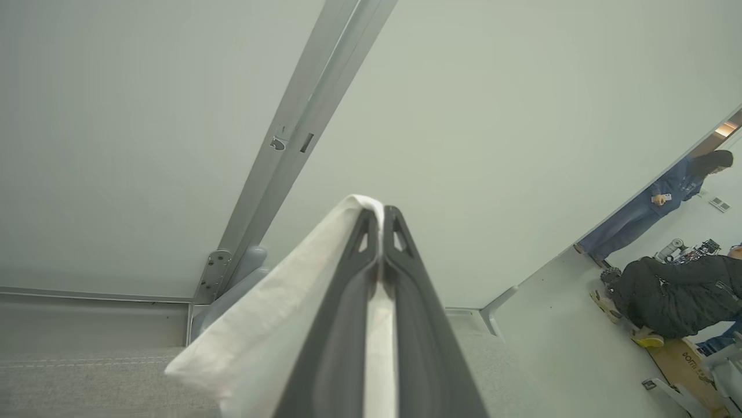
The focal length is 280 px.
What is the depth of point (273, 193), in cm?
46.8
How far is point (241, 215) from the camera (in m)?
0.476
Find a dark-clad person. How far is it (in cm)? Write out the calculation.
Position in the image: (672, 296)
Endpoints: (665, 264), (675, 337)
Size in the image = √((675 - 665)² + (337 - 264)²) = 74 px
Actual size ≈ 53.0 cm
Distance = focal length × actual size / size in the image = 280 × 53.0 / 74 = 200.5 cm
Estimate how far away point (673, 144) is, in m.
0.749
